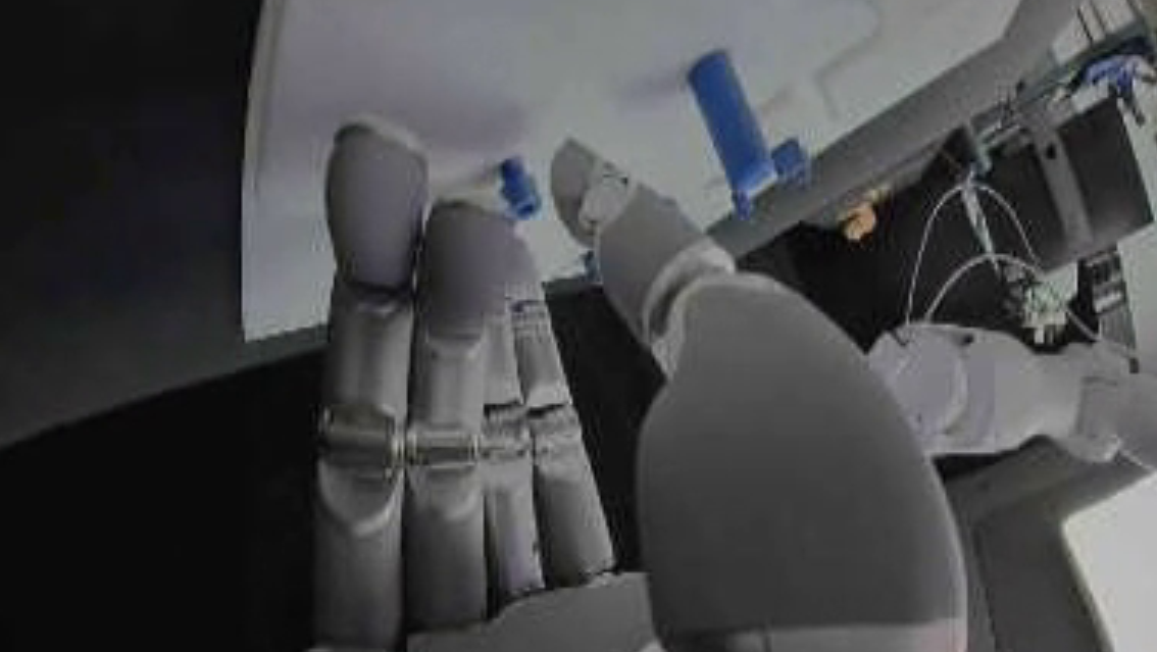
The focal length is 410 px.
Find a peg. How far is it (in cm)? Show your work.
Pixel: (723, 123)
Edge pixels: (705, 57), (758, 194)
Size in the image = sqrt((758 - 705)**2 + (194 - 57)**2) = 147 px
Physical size ~ 4.1 cm
Depth = focal length * physical size / size in the image = 410 * 4.1 / 147 = 11.4 cm
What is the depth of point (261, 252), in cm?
10.4
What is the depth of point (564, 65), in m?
0.109
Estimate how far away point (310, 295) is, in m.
0.151
